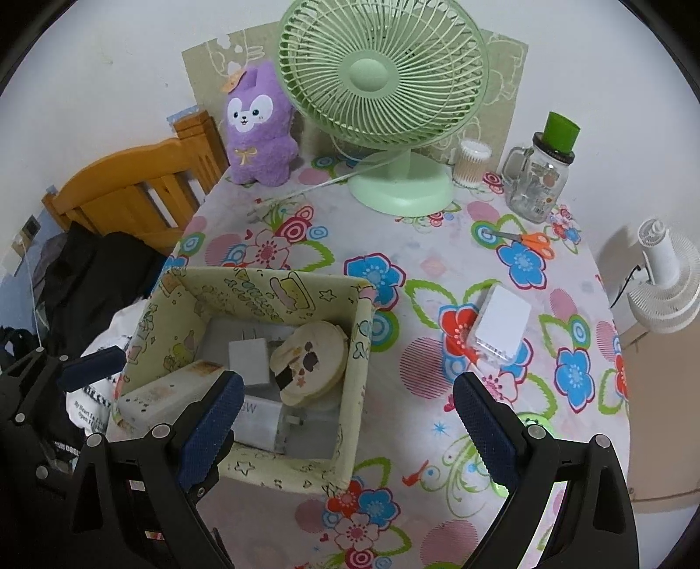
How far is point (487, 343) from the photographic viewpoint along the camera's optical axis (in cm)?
23.9

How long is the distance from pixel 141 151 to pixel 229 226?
14.46 inches

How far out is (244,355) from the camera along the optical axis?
0.24 meters

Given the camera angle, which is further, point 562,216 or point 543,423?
point 562,216

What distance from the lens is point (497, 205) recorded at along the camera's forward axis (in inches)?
15.03

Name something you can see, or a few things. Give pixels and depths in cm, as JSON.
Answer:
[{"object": "floral tablecloth", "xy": [437, 267], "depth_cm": 32.3}]

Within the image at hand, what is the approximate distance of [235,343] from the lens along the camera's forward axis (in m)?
0.25

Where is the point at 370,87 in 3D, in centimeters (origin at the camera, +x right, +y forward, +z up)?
(2.0, 18.8, 19.2)

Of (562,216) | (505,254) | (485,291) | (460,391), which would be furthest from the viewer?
(562,216)

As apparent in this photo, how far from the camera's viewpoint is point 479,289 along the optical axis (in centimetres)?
30.4

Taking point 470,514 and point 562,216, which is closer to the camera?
point 470,514

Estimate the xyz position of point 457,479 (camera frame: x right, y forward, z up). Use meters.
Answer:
(0.104, 0.199, -0.171)

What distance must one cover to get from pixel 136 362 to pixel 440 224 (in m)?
0.40

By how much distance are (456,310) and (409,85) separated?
24.1 centimetres

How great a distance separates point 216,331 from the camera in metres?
0.28

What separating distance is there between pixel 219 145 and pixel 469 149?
0.47m

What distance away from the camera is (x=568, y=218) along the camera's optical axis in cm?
37.1

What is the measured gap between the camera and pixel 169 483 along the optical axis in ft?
0.15
